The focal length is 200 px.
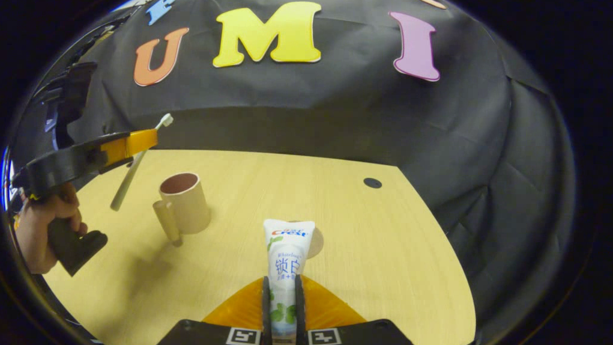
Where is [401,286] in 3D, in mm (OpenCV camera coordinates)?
(162, 198, 229)

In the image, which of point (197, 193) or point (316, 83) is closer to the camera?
point (197, 193)

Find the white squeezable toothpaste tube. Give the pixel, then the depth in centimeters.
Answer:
(286, 267), 13.2 centimeters

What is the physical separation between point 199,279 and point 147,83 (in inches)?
32.55

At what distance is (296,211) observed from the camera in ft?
1.236

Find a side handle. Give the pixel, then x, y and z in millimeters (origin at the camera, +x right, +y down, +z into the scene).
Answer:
(169,223), at (-208, 82, 228)

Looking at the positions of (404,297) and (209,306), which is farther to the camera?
(404,297)

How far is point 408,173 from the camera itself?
621 millimetres

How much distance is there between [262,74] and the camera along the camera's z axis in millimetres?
513

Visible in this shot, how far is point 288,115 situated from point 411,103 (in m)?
0.390

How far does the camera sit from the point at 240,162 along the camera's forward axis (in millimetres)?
545

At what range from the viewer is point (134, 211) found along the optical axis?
0.301m

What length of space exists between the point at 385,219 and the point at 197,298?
38.6cm

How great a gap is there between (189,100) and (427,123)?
794 millimetres

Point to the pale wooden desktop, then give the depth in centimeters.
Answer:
(382,255), 28.9 centimeters

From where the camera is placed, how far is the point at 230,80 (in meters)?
0.519

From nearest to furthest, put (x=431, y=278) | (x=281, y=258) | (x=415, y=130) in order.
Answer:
(x=281, y=258) → (x=431, y=278) → (x=415, y=130)

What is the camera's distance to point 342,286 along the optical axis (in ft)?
0.759

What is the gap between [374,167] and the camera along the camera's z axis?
0.598 meters

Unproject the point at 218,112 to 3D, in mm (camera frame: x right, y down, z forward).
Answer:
(-275, -231, 549)
